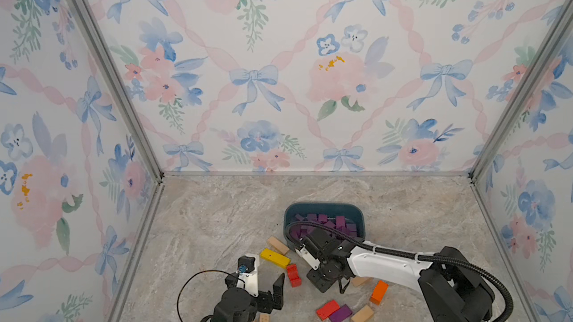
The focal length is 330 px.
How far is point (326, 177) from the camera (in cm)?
122.3
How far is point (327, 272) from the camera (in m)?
0.80
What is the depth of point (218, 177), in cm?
122.1
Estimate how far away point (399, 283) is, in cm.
60.3
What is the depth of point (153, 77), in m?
0.97
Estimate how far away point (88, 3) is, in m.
0.82
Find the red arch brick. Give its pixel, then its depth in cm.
(296, 280), 94.9 cm
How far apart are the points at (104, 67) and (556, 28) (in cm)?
118.9
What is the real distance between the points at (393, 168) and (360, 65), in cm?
44.0
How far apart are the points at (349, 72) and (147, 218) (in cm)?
82.4
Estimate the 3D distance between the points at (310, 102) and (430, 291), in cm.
72.2
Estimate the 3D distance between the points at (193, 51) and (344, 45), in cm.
41.6
